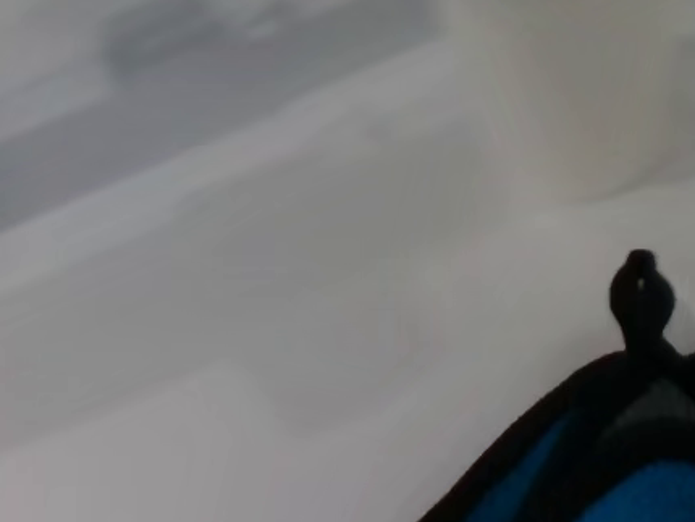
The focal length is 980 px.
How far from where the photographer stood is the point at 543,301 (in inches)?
10.73

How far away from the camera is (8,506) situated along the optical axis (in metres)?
0.277

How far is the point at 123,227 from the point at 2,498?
0.104 m

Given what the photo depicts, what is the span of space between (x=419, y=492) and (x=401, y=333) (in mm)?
50

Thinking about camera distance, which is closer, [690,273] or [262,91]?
[690,273]

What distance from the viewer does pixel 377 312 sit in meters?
0.286

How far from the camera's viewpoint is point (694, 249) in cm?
27.0

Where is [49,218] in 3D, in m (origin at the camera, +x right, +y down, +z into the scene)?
(-0.108, -0.015, 0.361)

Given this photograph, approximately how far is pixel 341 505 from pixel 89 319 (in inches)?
4.55

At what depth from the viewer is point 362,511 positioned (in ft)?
0.802

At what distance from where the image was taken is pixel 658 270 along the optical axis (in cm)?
26.8

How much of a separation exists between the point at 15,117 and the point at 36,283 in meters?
0.108

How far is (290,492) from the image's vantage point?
0.834 ft

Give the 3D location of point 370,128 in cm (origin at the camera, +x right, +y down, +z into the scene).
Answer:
(0.8, -4.7, 34.6)

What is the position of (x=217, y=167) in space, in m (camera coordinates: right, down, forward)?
(-0.047, -0.034, 0.355)

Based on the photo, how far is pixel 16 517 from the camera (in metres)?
0.274

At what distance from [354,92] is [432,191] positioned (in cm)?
6.7

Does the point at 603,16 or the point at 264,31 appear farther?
the point at 264,31

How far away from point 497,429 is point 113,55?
0.860 feet

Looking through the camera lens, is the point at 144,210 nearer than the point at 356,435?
No

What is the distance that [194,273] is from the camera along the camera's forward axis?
319 millimetres
